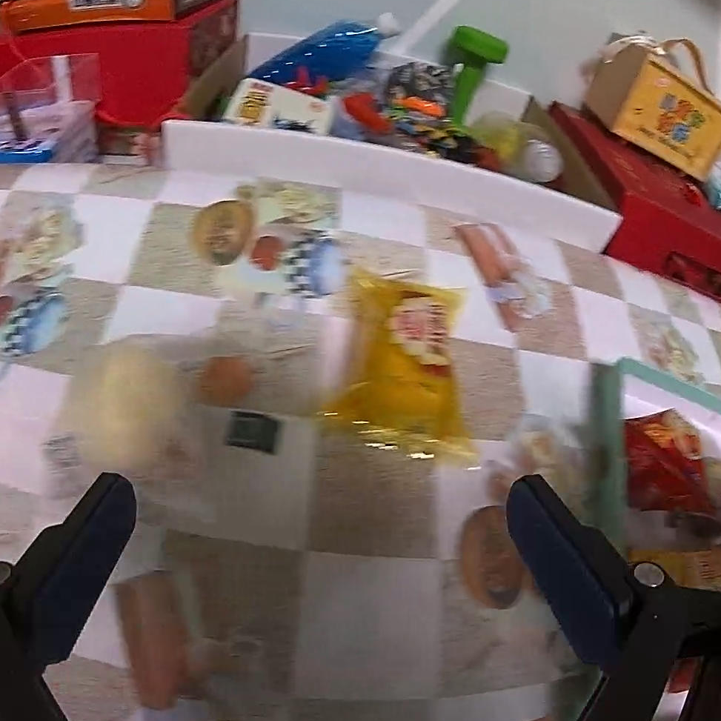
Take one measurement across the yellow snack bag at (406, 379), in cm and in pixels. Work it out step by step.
True span ~ 8.2 cm
Edge pixels: (393, 445), (425, 285)
Span in pixels = sqrt((425 - 393)**2 + (445 - 285)**2) = 163 px
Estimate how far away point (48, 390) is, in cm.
20.8
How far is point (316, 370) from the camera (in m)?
0.24
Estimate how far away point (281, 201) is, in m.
0.30
